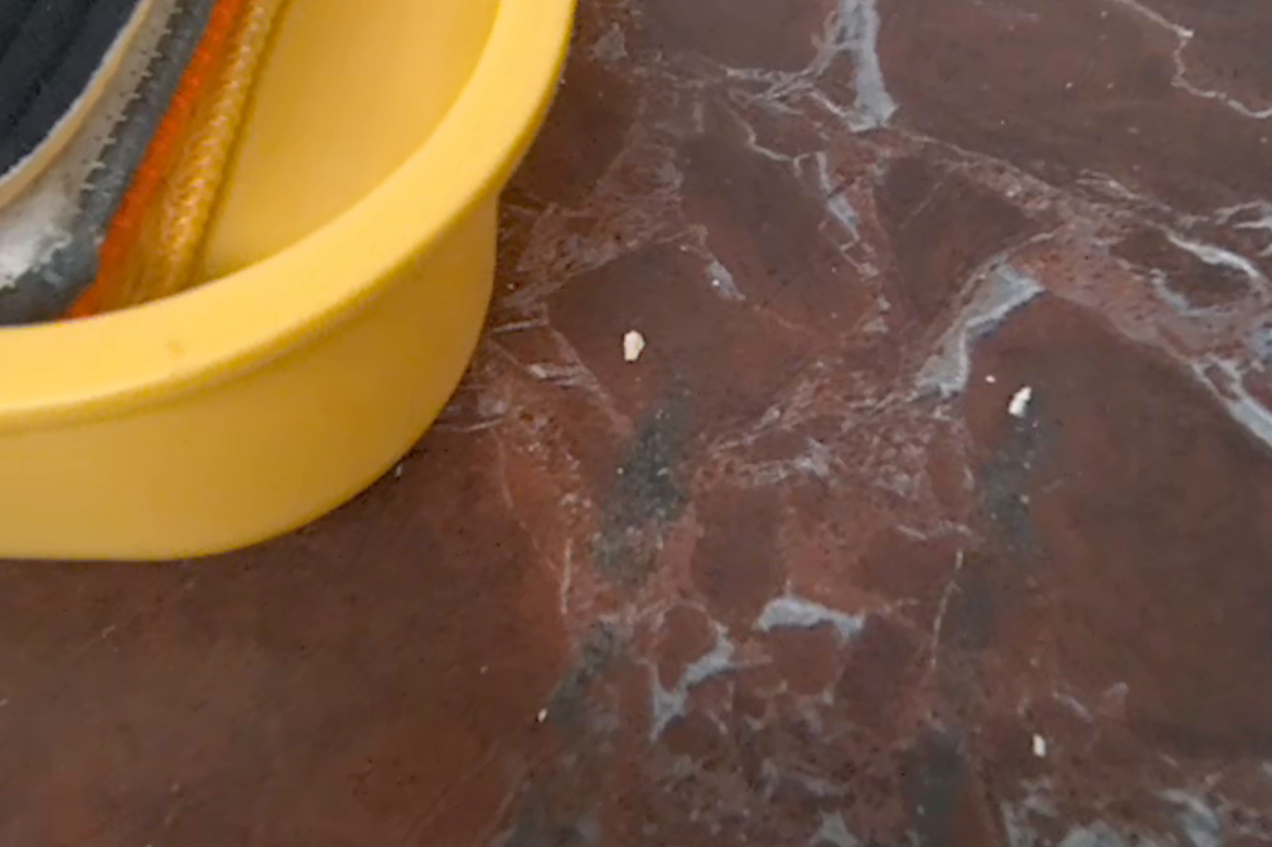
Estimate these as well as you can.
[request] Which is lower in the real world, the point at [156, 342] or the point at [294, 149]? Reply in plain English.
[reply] It's the point at [294, 149].
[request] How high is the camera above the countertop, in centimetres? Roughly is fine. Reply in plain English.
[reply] It's 17 centimetres up.
